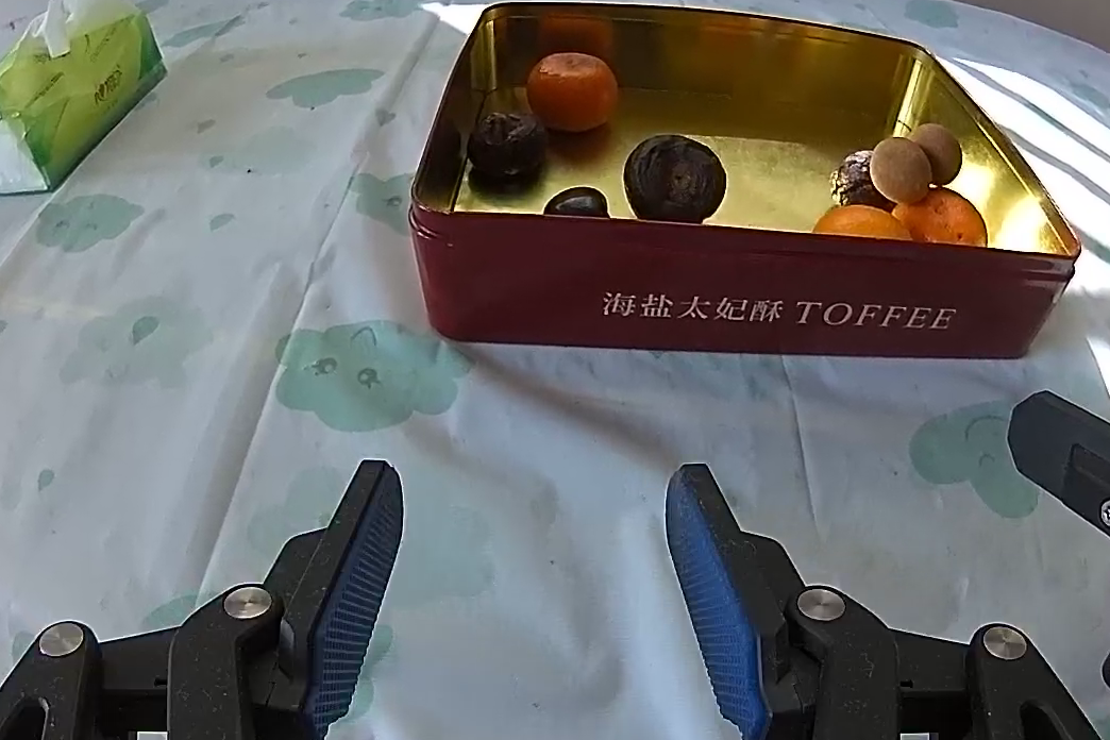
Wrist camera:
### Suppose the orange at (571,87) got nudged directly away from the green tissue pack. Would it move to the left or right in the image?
right

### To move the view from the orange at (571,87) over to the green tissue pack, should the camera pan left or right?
left

